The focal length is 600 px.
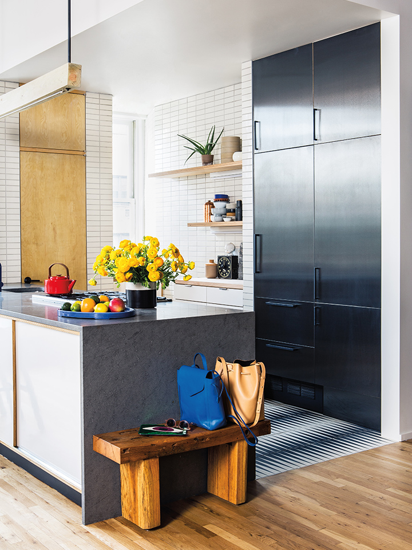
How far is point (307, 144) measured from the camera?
459 cm

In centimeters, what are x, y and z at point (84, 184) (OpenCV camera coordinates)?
(-121, -91, 604)

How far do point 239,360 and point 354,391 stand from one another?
5.52ft

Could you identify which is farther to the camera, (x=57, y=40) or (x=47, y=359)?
(x=57, y=40)

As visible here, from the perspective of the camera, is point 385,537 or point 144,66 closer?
point 385,537

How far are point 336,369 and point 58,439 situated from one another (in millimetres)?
2236

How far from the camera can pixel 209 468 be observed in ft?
10.2

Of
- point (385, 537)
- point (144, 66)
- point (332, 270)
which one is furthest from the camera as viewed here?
point (144, 66)

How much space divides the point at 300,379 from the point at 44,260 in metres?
2.72

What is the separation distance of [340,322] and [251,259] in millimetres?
1085

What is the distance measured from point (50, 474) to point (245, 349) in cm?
121

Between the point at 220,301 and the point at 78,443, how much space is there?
2951 mm

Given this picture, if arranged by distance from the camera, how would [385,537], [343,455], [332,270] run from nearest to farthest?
[385,537] → [343,455] → [332,270]

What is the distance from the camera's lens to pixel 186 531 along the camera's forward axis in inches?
105

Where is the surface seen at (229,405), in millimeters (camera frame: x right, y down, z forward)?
(111, 626, 2893)

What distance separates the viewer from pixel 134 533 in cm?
266

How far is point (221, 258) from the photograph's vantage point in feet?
19.5

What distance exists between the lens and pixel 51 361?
2975mm

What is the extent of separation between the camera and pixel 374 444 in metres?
3.90

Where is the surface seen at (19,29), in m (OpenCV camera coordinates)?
(-1.59, -2.09, 5.16)

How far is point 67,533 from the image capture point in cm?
265

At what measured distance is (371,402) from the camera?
4.19 metres

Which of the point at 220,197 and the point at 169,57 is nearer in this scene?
the point at 169,57
